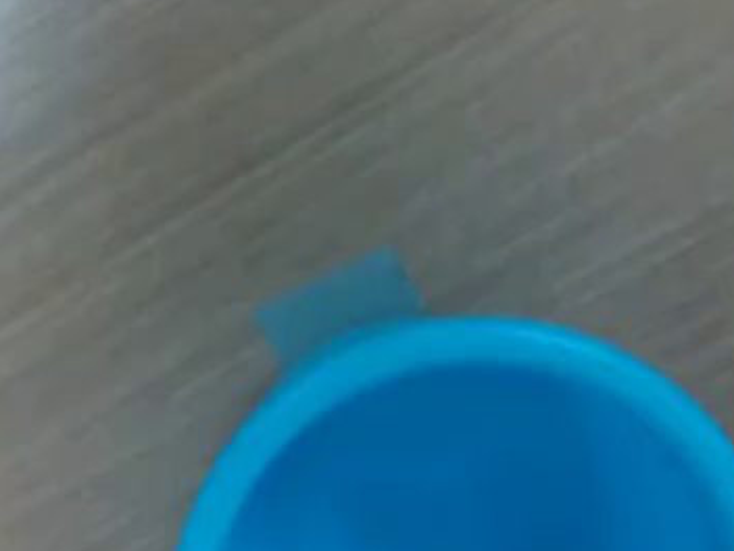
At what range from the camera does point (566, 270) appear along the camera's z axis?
0.277 metres

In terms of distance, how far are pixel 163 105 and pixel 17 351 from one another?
0.061 metres

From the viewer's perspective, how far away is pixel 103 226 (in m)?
0.267

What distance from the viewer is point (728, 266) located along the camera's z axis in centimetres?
28.0

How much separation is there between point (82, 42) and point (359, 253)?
7.3 centimetres

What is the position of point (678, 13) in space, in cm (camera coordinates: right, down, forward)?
(6.5, -5.5, 27.4)

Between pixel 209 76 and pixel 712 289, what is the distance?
117mm

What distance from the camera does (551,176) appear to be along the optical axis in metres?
0.275

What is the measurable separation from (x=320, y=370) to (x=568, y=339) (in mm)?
40

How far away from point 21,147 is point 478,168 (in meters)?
0.096

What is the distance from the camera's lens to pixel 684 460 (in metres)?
0.211

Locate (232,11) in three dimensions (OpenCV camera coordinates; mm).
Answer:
(-28, -55, 265)

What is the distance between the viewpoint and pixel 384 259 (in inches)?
10.75

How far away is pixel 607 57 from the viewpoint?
0.897 ft

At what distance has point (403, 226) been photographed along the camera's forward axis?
27.3 cm

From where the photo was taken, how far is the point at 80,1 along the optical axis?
262 millimetres

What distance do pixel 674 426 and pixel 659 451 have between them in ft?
0.062

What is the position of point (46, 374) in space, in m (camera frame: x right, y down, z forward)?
(-0.068, 0.021, 0.269)
